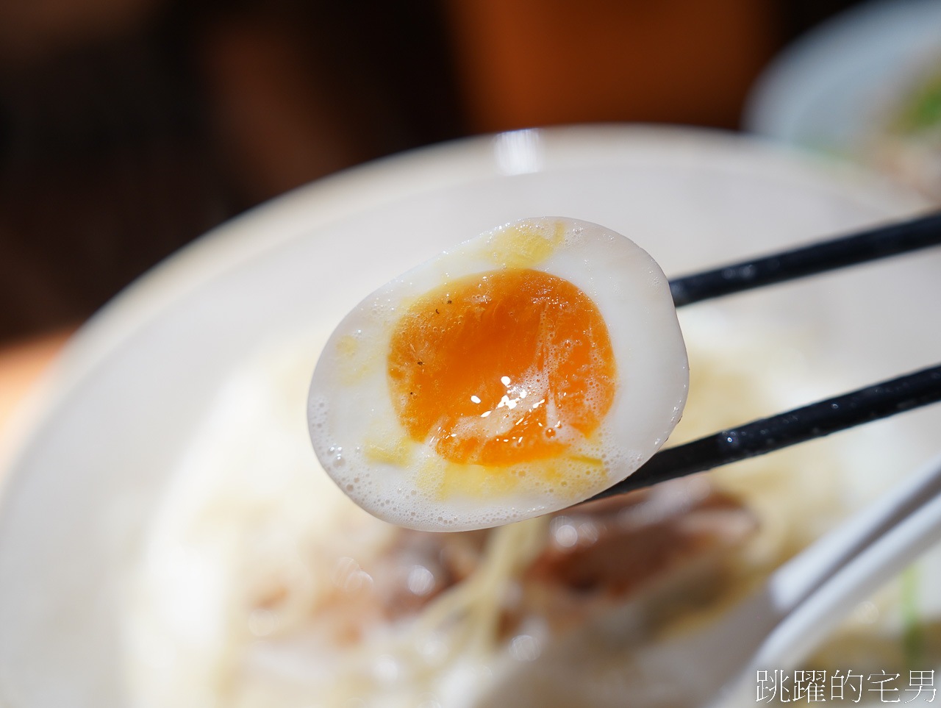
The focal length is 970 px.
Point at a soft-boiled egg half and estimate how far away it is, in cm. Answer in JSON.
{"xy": [503, 378], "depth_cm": 13.2}
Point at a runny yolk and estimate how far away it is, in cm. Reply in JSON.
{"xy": [501, 368], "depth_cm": 13.2}
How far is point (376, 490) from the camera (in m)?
0.132
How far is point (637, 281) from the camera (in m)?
0.133
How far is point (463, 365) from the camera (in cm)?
13.3
